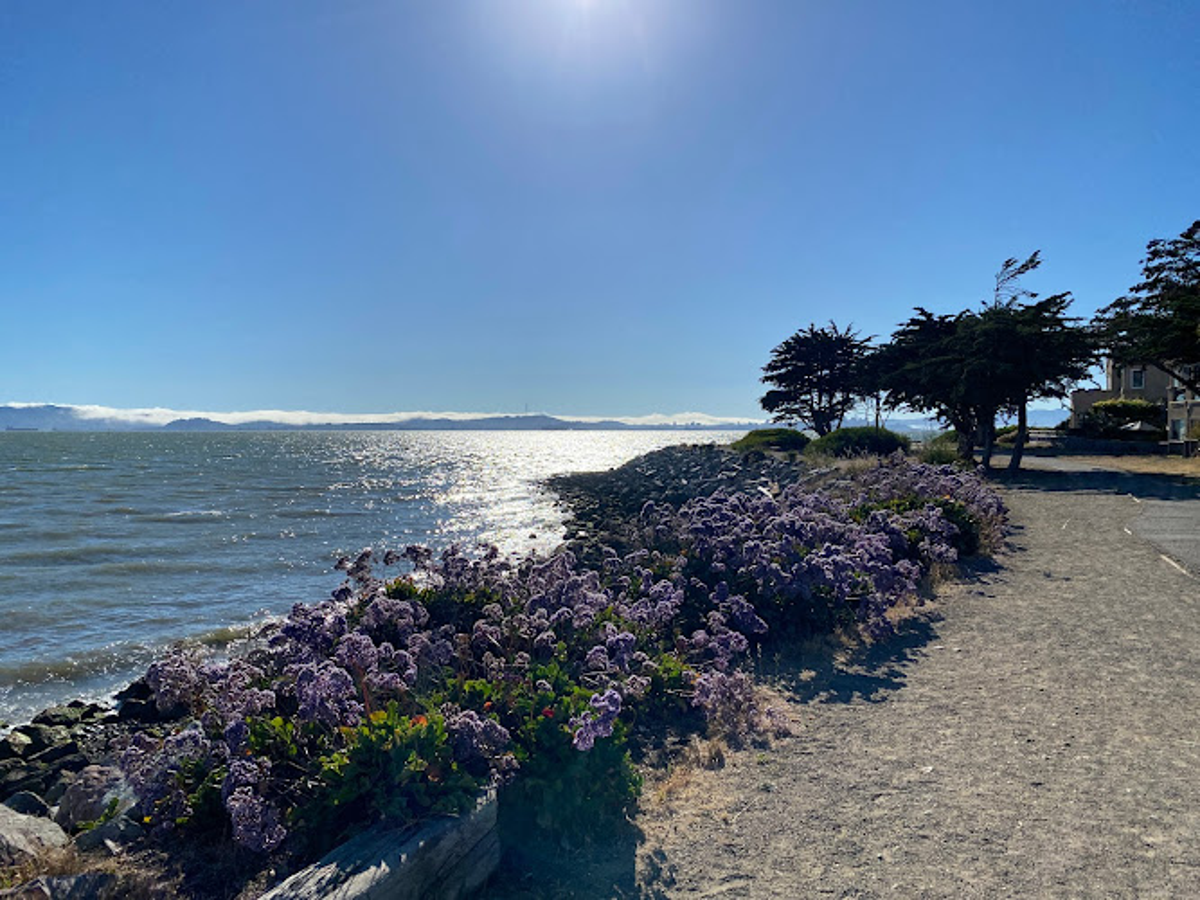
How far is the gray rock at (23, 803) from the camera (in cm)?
601.6
